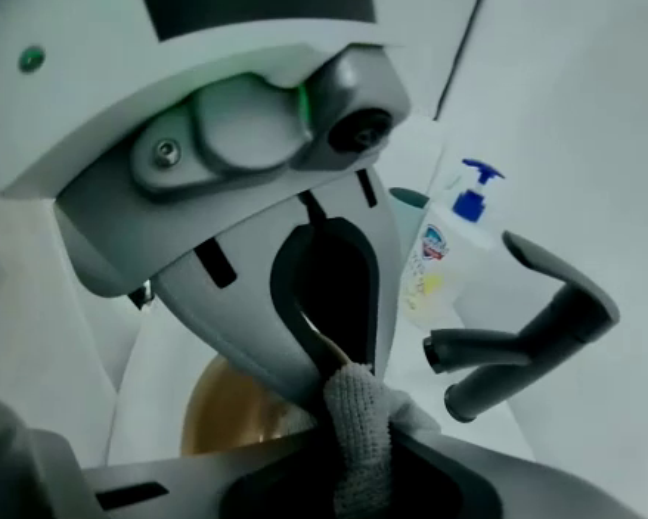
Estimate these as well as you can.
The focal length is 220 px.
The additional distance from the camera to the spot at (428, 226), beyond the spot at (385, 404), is 17.1 cm.
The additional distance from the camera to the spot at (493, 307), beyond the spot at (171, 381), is 5.1 cm.
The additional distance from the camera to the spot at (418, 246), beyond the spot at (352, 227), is 14.9 cm.
